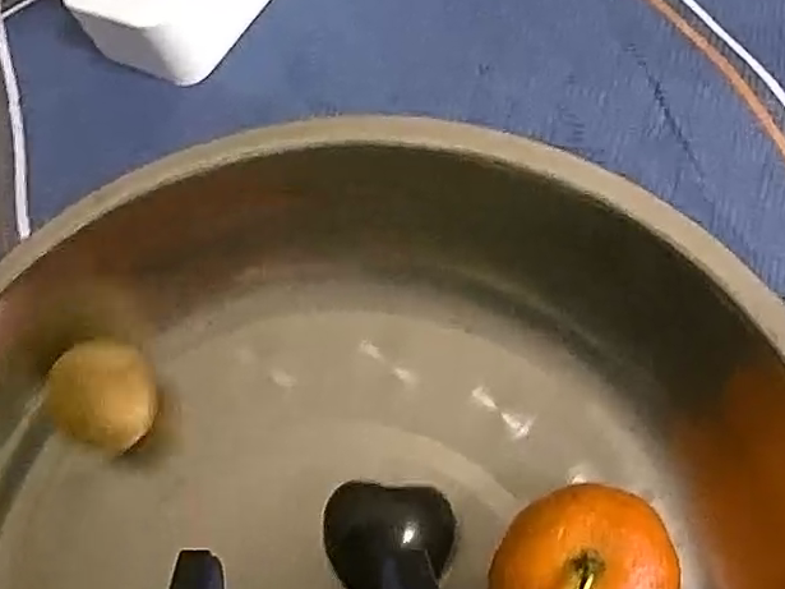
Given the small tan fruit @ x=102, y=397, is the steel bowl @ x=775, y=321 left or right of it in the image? right
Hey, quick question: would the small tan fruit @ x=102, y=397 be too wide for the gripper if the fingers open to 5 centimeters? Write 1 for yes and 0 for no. 0
